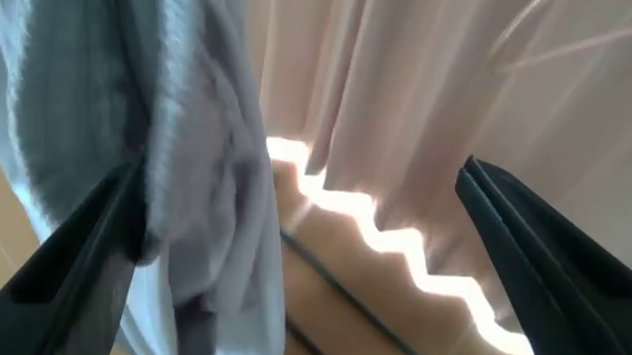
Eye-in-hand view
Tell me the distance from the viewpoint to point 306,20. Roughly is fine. 35 inches
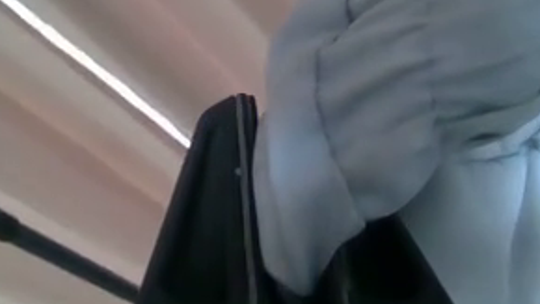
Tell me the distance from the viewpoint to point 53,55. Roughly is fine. 31 inches
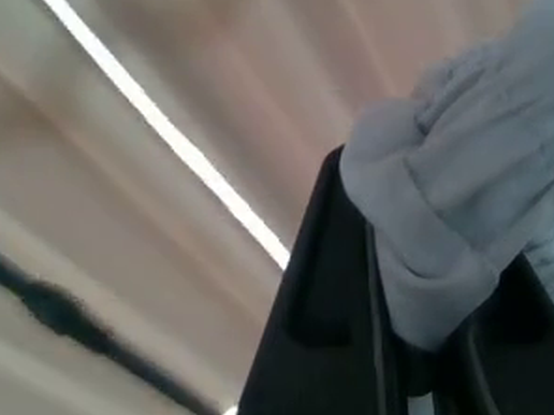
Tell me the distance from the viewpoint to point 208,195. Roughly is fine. 35 inches
